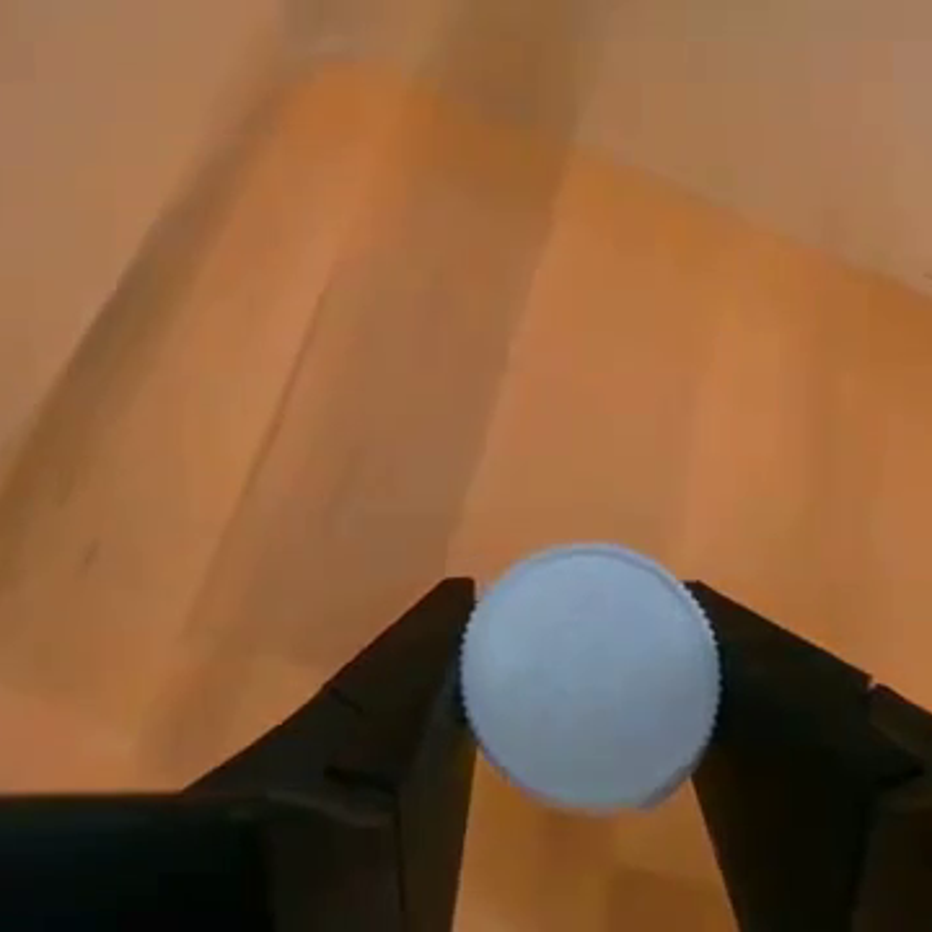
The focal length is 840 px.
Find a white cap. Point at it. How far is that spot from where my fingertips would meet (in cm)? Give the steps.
Where the fingertips would meet: pixel (584, 612), depth ≈ 10.9 cm
White cap: pixel (588, 656), depth ≈ 9.0 cm
Forward = object depth − fingertip depth = 9.0 − 10.9 = -1.9 cm
Right of the fingertips ≈ -0.1 cm
Down from the fingertips ≈ 0.2 cm
Distance = √(forward² + right² + down²) = √((-1.9)² + (-0.1)² + 0.2²) = 1.9 cm
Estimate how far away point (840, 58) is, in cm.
16.5
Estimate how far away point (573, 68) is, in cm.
19.9
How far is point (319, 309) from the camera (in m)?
0.189
